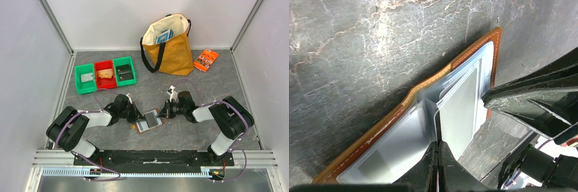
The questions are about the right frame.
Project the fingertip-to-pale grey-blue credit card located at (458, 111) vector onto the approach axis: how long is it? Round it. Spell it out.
one inch
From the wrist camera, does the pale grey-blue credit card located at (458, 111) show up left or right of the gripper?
right
